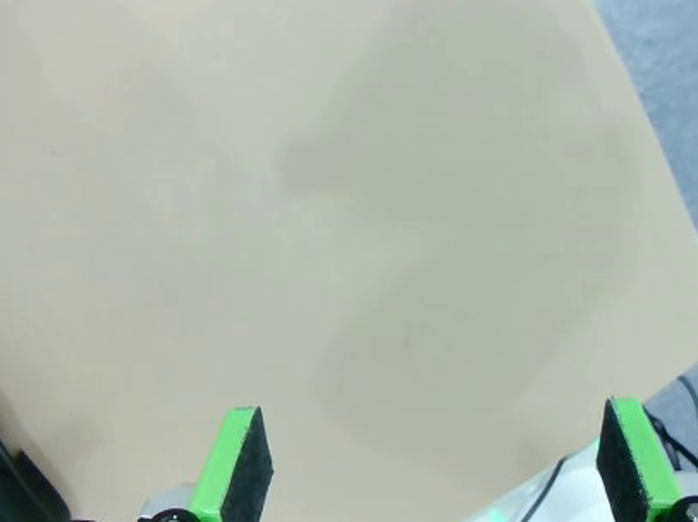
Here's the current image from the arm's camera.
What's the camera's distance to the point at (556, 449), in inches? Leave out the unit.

17.0

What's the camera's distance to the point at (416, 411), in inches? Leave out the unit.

16.2

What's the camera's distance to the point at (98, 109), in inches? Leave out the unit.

13.5

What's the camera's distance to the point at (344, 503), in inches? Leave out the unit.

16.8

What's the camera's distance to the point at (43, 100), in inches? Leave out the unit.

13.2

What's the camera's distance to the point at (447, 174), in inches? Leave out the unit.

14.6

